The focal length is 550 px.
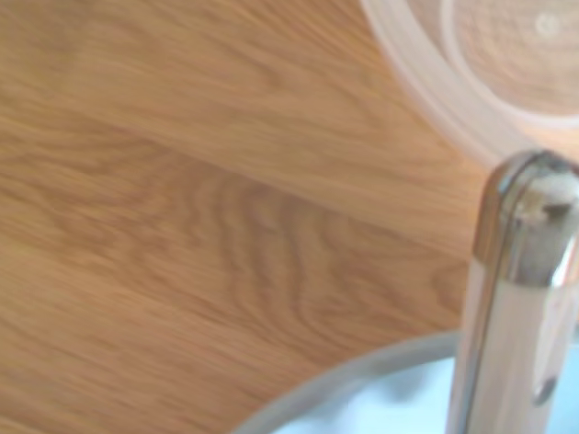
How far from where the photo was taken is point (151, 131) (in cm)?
19.8

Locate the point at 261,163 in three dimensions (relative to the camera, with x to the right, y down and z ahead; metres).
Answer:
(-0.010, -0.019, 0.197)

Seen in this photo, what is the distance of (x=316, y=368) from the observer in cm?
18.9

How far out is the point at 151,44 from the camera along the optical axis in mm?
202

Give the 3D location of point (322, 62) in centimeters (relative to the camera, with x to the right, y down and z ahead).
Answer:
(1.2, -5.6, 20.1)

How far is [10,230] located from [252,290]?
86 millimetres

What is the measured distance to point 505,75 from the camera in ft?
0.648

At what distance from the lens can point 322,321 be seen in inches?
7.52

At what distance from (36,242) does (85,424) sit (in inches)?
2.52

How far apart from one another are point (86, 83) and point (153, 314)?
0.086 metres

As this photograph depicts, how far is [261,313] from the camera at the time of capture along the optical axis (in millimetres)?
191

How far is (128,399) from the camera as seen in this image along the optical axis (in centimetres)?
18.8

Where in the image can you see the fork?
(510, 300)

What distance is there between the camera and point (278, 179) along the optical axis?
197 millimetres

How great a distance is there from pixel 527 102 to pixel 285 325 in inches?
4.59
